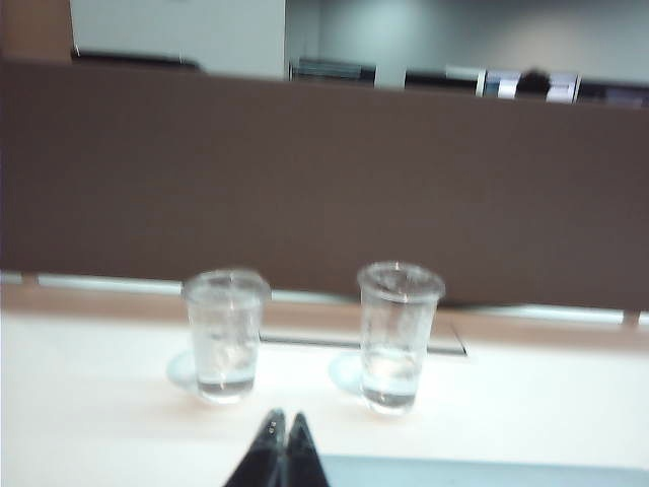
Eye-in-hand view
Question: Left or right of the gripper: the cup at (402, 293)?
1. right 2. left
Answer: 1. right

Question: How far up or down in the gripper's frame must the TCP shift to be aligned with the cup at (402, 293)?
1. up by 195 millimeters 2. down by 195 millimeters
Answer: 2. down by 195 millimeters

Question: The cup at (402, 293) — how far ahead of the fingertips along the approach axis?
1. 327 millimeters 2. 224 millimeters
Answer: 1. 327 millimeters

